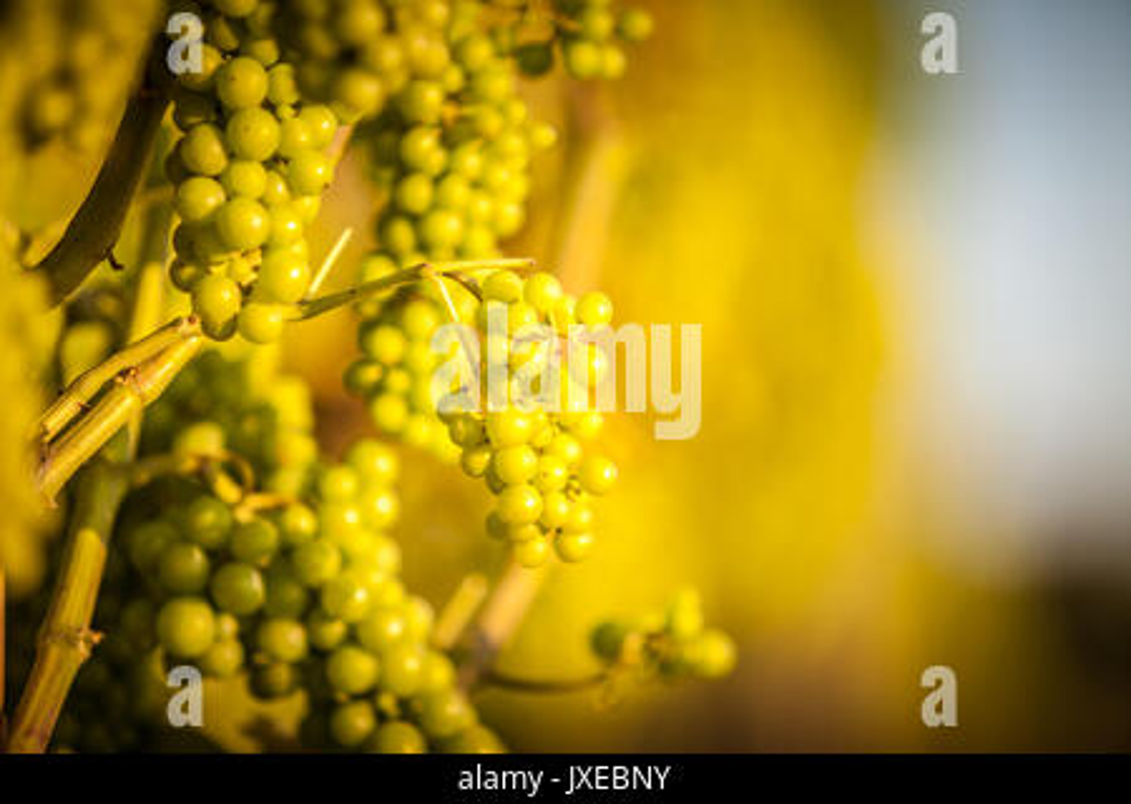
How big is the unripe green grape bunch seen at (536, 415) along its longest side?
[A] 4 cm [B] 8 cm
[B] 8 cm
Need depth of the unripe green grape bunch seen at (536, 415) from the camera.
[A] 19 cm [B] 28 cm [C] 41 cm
[C] 41 cm
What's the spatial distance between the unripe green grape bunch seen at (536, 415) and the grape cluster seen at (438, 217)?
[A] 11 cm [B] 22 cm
[A] 11 cm
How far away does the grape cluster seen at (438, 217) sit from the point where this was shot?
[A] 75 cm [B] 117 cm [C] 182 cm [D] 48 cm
[D] 48 cm
